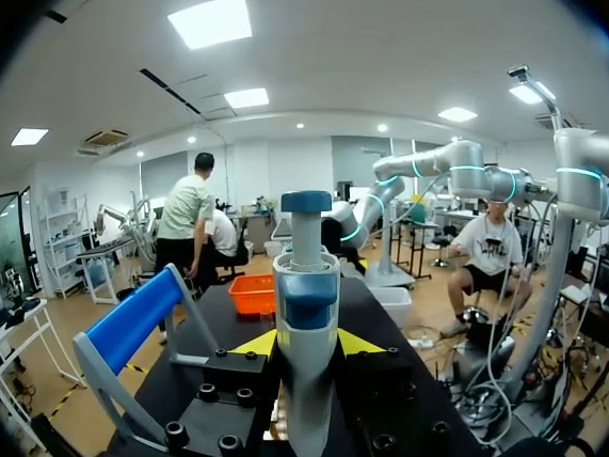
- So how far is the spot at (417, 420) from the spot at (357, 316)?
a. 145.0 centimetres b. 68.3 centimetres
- b
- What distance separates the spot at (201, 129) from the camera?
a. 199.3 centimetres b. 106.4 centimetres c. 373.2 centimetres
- c
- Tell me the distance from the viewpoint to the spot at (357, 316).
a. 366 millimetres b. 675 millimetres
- b
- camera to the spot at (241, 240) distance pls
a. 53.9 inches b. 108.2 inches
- b
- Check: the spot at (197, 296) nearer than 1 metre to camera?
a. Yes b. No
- b
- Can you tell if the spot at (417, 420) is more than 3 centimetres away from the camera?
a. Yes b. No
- a
